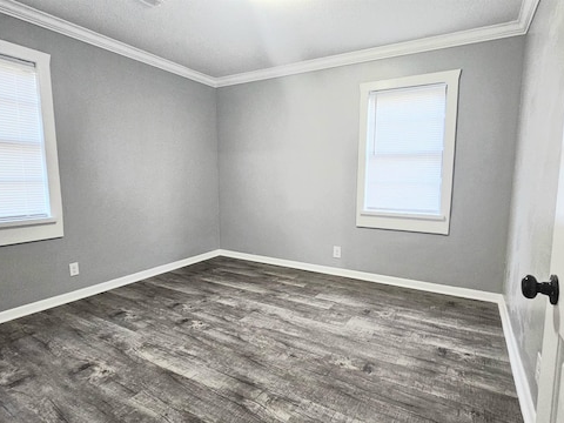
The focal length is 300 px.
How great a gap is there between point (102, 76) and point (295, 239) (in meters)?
2.73

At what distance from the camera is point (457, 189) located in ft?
9.44

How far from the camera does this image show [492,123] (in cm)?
266

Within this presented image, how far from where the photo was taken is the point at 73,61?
2989 mm

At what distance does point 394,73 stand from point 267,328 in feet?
9.21

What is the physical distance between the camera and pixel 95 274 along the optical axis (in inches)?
129

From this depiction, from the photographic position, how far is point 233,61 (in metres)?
3.68

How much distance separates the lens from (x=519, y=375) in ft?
5.40

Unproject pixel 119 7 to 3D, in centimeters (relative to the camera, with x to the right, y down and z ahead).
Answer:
(-131, -166, 258)

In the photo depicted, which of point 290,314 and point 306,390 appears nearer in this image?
point 306,390

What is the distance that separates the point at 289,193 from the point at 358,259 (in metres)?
1.22

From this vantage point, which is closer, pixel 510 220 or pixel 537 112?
pixel 537 112

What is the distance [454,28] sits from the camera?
2641 mm

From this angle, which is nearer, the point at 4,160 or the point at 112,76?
the point at 4,160

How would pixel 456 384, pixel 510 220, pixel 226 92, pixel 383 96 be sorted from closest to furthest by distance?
pixel 456 384, pixel 510 220, pixel 383 96, pixel 226 92

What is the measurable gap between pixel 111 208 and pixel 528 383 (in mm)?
3745

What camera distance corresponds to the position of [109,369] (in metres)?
1.98

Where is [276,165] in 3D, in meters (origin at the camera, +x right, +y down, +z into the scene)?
(-0.05, -0.61, 4.02)

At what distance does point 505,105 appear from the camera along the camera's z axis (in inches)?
102

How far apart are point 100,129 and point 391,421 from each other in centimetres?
349

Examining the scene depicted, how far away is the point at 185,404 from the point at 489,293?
9.14 feet

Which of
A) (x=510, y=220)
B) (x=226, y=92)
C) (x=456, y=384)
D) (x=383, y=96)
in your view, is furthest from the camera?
(x=226, y=92)

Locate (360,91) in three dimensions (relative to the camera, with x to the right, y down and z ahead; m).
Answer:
(0.88, -1.34, 3.31)
